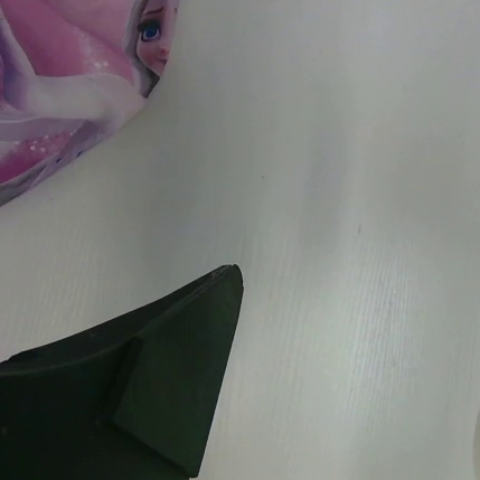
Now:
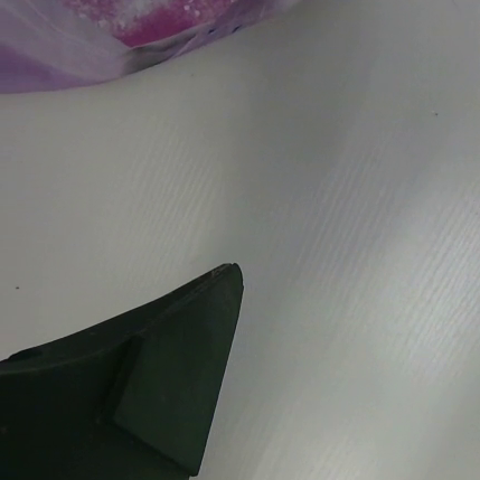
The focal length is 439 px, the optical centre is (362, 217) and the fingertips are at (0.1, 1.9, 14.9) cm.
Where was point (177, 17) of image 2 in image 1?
[25, 156]
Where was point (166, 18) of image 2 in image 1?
[16, 159]
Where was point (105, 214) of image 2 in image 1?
out of view
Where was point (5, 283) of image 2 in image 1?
out of view
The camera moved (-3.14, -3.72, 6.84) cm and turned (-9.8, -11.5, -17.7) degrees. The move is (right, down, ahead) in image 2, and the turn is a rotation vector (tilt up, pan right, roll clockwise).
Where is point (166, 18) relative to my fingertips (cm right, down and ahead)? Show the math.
Same point in image 1: (16, 159)
Lens distortion: too large to triangulate
Depth ≈ 22.0 cm
Right of the camera ≈ -10.0 cm
Down from the camera ≈ -10.1 cm
Offset = (right, down, depth) - fingertips = (-10.0, -10.1, 22.0) - (0.1, 1.9, 14.9) = (-10.1, -12.0, 7.1) cm
Between the fingers? no
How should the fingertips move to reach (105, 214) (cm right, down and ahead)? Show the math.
Same point in image 1: out of view, so can't triangulate
Depth ≈ 25.0 cm
Right of the camera ≈ -14.8 cm
Down from the camera ≈ -0.2 cm
Offset = (right, down, depth) - fingertips = (-14.8, -0.2, 25.0) - (0.1, 1.9, 14.9) = (-14.9, -2.1, 10.1) cm
Between the fingers? no
